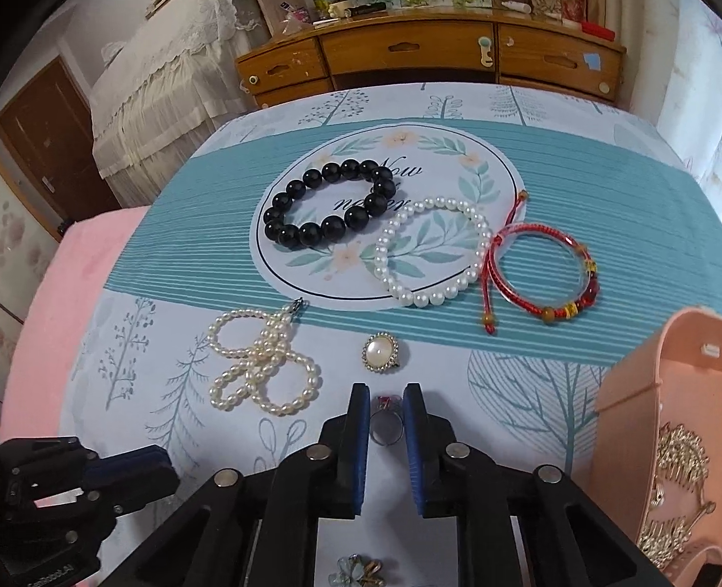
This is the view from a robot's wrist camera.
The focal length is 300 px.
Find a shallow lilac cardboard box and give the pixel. shallow lilac cardboard box not found
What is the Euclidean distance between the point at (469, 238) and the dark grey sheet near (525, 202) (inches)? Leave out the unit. not in view
What is the distance between the camera and the tree-printed tablecloth near (493, 416) (inches)? Leave out the unit. 4.4
Tell me the distance between the camera and the point at (540, 409). [inches] Leave out the unit. 4.2
Find a pink plastic tray. Give the pixel, then the depth in inches. (630, 377), 2.9 inches
